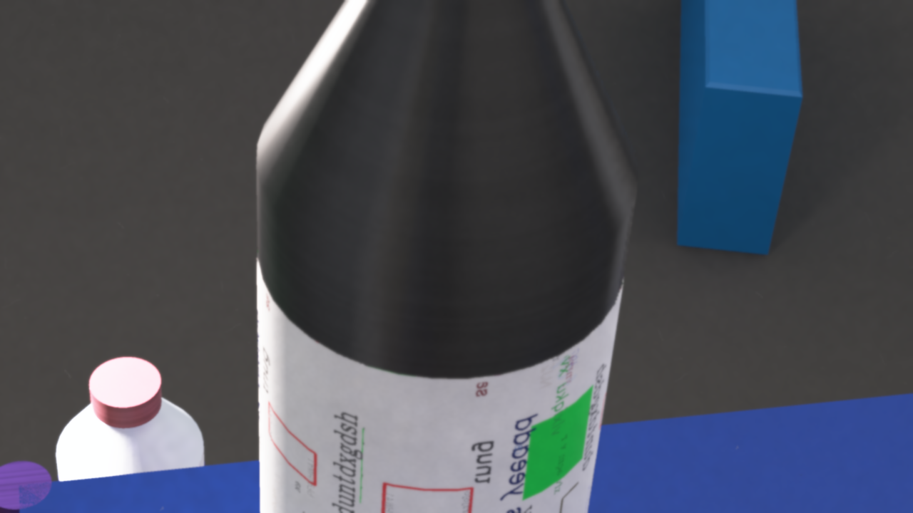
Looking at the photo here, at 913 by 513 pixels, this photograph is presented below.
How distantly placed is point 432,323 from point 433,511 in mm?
48

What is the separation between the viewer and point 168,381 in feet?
6.262

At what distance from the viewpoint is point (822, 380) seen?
196.5 cm

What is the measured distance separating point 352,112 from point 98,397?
1.703 feet

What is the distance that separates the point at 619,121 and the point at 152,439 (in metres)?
0.518

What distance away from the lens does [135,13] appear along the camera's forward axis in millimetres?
2388

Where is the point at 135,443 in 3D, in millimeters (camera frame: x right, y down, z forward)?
(-138, 80, 820)

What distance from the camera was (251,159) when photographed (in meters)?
2.183

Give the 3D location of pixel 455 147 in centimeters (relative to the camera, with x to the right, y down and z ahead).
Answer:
(0.0, -1.8, 31.3)

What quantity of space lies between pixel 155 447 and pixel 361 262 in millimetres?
523

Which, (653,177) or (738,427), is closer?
(738,427)

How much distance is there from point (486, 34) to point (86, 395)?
1631 millimetres

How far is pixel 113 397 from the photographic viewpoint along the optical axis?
81.2cm

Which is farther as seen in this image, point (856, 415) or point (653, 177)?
point (653, 177)

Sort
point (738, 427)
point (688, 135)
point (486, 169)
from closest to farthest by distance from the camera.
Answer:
point (486, 169)
point (738, 427)
point (688, 135)

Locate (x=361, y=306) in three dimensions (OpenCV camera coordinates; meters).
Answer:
(-0.016, 0.008, 0.326)

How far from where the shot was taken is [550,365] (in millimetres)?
339

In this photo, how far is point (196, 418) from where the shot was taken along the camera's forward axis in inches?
73.73

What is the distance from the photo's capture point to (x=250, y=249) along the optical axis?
2.066 metres

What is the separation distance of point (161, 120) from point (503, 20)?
1.954 meters

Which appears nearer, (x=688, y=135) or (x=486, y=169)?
(x=486, y=169)

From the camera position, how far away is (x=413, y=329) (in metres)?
0.326

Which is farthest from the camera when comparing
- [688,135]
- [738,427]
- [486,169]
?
[688,135]
